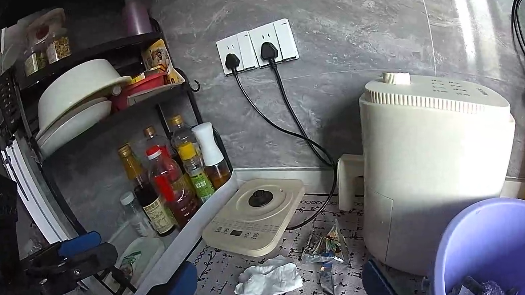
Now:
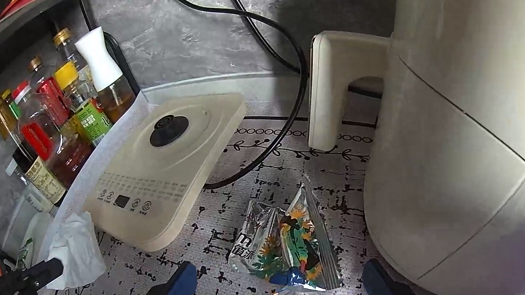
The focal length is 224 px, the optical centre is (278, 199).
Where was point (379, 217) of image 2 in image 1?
[366, 234]
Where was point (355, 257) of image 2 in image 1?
[359, 256]
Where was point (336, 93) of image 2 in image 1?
[348, 183]
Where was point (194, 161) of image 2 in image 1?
[280, 215]
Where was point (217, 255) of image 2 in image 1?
[294, 258]
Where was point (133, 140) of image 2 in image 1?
[235, 201]
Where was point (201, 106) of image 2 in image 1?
[278, 186]
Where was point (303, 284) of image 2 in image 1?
[334, 257]
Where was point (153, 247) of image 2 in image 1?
[260, 253]
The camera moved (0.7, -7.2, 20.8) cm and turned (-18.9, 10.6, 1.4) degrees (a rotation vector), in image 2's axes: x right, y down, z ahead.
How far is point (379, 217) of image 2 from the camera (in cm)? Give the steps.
In image 1: (366, 234)
Lens distortion: too large to triangulate
Depth ≈ 13.7 cm
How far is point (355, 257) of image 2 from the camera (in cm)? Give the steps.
In image 1: (359, 256)
Lens distortion: too large to triangulate
Depth ≈ 16.4 cm
